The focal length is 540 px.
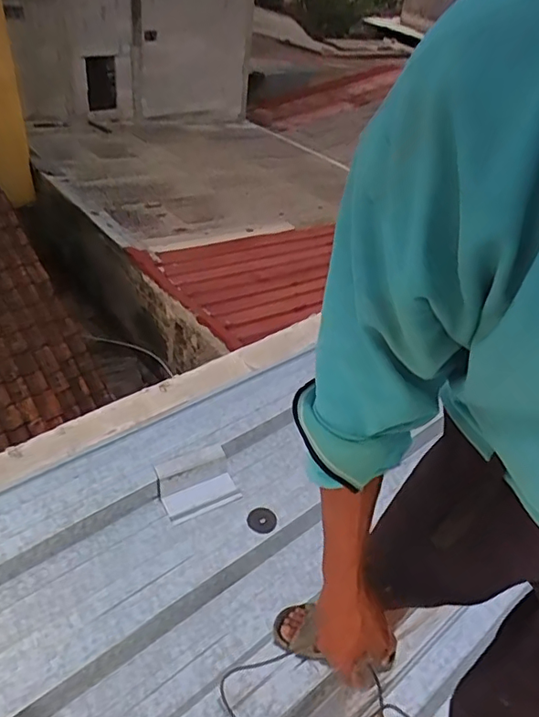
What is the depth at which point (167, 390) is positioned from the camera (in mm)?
1909

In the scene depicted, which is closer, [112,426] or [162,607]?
[162,607]

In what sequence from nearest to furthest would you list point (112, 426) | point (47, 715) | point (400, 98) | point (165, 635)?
point (400, 98)
point (47, 715)
point (165, 635)
point (112, 426)

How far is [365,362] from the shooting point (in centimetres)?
39.9

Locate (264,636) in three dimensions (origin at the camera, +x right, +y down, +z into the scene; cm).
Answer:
(-1.2, 64.6, 124.9)

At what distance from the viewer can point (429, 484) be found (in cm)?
68.5

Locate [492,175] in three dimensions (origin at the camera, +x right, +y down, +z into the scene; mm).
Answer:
(102, -84, 245)

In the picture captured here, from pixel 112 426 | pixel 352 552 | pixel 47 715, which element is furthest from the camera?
pixel 112 426

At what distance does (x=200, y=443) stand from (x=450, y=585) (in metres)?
0.971

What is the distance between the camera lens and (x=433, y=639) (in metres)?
1.298

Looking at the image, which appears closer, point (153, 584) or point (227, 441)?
point (153, 584)

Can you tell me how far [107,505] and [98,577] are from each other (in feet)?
0.616

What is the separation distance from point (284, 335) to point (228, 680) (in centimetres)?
133.5

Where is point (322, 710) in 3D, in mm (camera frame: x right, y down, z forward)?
(114, 753, 1150)

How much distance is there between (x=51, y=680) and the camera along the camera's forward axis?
1.104 metres

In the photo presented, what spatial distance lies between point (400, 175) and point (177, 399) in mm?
1655

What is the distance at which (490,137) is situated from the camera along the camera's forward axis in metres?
0.241

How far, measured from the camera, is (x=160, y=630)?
1232mm

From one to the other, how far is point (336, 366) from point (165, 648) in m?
1.079

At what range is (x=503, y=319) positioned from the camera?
29.1 centimetres

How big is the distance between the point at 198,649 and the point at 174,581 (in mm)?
160

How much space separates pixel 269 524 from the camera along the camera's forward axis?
1.430m

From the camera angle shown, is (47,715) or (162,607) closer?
(47,715)
